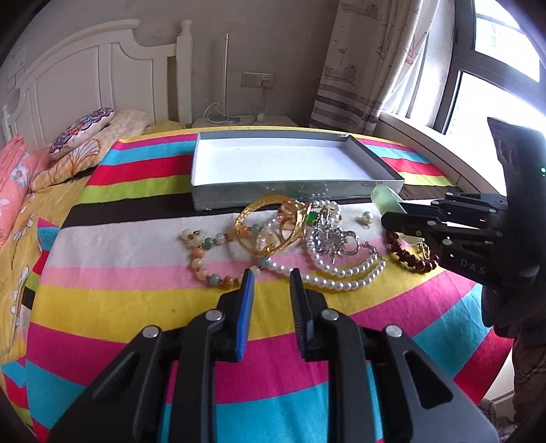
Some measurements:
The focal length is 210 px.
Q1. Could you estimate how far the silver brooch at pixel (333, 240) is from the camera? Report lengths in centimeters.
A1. 19 cm

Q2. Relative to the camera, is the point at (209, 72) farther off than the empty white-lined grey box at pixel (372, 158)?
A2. yes

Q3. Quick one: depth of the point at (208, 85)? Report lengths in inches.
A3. 35 in

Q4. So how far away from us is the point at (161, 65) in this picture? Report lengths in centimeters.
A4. 70 cm

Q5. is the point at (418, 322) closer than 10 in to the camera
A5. yes

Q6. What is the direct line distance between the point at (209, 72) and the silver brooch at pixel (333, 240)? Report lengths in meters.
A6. 1.08 m

